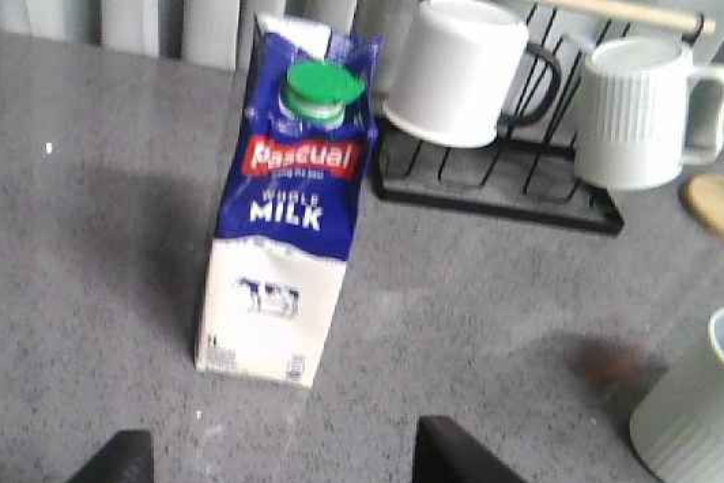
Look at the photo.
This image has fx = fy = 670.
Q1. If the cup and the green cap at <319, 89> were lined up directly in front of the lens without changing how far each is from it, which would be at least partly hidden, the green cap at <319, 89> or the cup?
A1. the cup

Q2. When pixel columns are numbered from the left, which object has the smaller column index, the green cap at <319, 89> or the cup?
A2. the green cap

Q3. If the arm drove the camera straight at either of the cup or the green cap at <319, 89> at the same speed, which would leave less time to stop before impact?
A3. the green cap

